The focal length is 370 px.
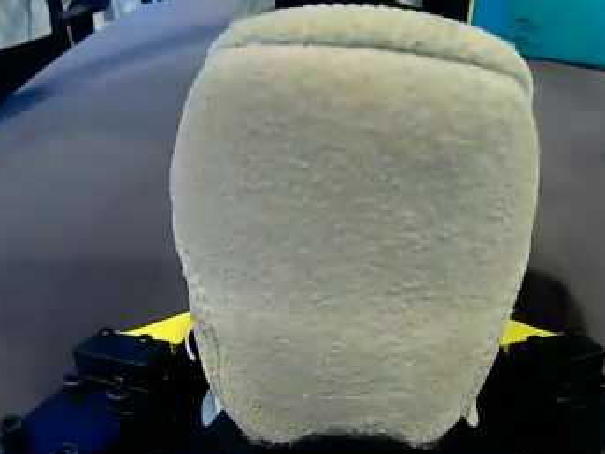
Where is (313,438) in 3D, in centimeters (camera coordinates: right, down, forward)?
(0.1, 4.5, 7.0)

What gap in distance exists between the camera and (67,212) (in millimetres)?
197

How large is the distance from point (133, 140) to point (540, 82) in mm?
374

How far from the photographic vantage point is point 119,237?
0.591 ft

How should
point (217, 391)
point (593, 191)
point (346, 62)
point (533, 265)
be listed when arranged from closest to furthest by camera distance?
point (346, 62)
point (217, 391)
point (533, 265)
point (593, 191)

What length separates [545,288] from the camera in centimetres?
13.8

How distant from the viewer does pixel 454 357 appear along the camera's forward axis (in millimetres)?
61

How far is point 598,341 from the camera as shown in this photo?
0.114 metres

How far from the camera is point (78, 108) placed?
1.011 ft

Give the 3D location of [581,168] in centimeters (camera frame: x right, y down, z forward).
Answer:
(18.5, -3.3, 19.4)

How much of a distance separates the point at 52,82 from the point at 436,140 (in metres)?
0.522

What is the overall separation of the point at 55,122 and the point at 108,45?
0.273 metres

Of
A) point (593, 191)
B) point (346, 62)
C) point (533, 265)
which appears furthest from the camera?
point (593, 191)

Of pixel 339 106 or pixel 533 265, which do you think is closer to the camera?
pixel 339 106

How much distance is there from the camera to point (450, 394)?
0.065 meters

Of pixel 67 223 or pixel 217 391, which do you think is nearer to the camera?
pixel 217 391

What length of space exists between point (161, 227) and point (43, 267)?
75mm

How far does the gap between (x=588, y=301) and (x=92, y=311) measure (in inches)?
8.74

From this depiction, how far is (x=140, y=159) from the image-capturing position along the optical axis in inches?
9.07

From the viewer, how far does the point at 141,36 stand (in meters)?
0.491

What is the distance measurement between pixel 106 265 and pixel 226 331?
5.13 inches

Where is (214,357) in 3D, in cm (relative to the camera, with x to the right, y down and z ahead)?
(-1.8, 2.7, 7.0)
